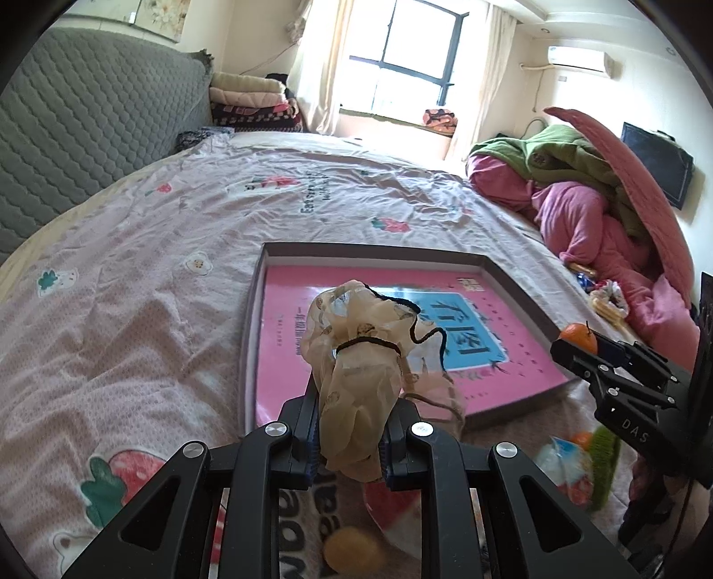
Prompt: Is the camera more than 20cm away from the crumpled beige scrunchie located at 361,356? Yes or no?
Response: No

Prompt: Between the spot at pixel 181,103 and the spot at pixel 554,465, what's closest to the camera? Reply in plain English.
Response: Looking at the spot at pixel 181,103 and the spot at pixel 554,465, the camera sits closer to the spot at pixel 554,465.

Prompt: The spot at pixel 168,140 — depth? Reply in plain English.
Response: The z-distance from the camera to the spot at pixel 168,140 is 80.2cm.

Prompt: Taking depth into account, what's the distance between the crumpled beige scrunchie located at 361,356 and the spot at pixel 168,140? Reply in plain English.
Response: The distance of the crumpled beige scrunchie located at 361,356 from the spot at pixel 168,140 is about 126.3cm.

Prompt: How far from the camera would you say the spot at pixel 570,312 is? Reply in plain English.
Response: By my estimate, the spot at pixel 570,312 is 35.3cm from the camera.

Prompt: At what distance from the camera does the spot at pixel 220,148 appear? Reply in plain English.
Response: The distance between the camera and the spot at pixel 220,148 comes out to 73.2cm.

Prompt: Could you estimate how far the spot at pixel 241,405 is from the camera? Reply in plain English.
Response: The spot at pixel 241,405 is at a depth of 13.7cm.

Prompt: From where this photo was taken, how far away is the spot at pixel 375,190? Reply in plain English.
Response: The spot at pixel 375,190 is at a depth of 59.5cm.

